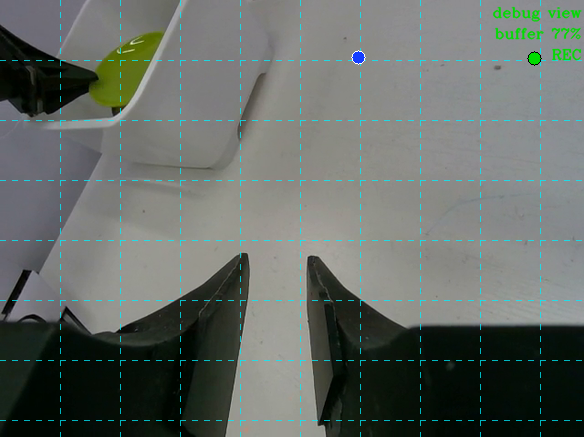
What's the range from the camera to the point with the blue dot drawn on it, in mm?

About 454 mm.

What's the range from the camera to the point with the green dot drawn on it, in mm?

About 330 mm.

